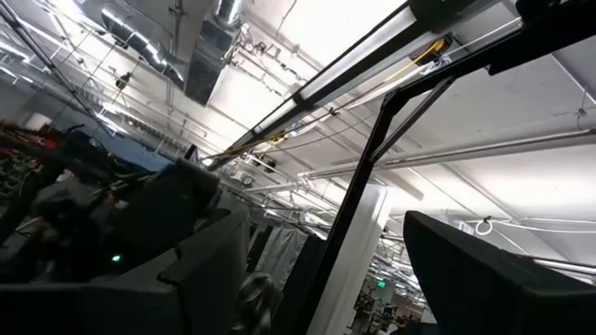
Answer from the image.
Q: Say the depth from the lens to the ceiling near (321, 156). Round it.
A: The distance between the lens and the ceiling near (321, 156) is 4.6 m.
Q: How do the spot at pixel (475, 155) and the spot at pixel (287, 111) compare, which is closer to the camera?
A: Weighing the spot at pixel (475, 155) against the spot at pixel (287, 111) for camera distance, the nearer is the spot at pixel (287, 111).
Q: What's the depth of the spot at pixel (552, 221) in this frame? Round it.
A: The spot at pixel (552, 221) appears at a camera distance of 3.5 m.
